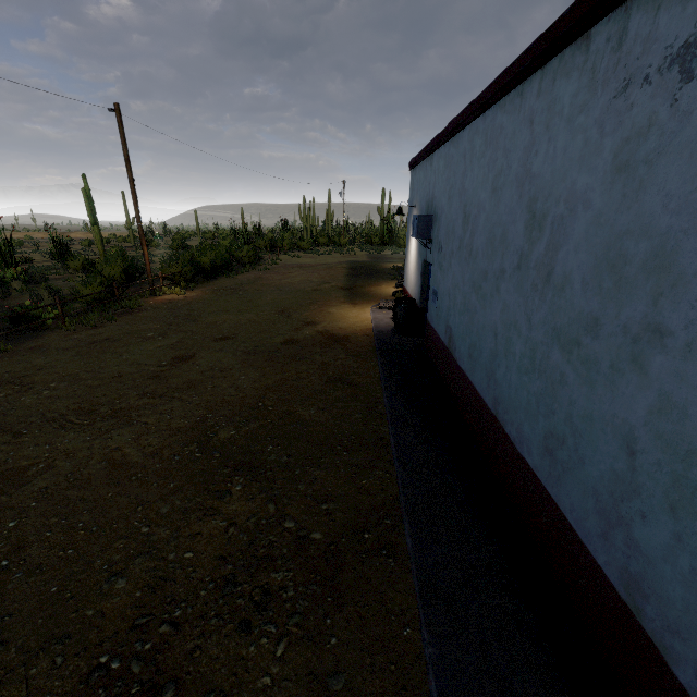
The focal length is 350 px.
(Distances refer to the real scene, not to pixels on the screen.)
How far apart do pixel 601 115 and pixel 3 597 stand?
6.71m

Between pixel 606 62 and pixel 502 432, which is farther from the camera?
pixel 502 432

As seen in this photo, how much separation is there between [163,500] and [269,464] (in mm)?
1360

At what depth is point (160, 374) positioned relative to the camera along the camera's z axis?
781 cm

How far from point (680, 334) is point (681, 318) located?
10 centimetres

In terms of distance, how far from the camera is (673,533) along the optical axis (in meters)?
2.11

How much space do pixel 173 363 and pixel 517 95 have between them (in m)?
8.24

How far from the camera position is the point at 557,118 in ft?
11.1

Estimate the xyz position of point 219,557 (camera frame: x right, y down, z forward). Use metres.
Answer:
(-1.35, 2.19, 3.65)

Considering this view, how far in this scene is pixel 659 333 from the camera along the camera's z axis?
2225 mm

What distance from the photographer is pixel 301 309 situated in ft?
42.6

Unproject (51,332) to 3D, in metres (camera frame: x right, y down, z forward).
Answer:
(-9.60, -0.51, 11.27)

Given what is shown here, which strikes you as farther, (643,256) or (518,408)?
(518,408)

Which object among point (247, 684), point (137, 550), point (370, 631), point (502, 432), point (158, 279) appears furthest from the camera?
point (158, 279)

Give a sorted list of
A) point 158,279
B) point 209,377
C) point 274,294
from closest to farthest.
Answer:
point 209,377, point 274,294, point 158,279

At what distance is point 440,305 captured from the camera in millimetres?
7812

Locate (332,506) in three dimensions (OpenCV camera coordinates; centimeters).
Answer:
(-19, 195, 428)

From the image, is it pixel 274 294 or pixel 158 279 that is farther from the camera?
pixel 158 279

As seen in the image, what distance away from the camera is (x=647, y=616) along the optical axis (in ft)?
7.50

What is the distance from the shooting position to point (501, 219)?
4637mm

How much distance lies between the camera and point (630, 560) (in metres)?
2.43

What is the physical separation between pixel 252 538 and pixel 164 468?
1875mm

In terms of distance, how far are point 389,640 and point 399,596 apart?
384 millimetres
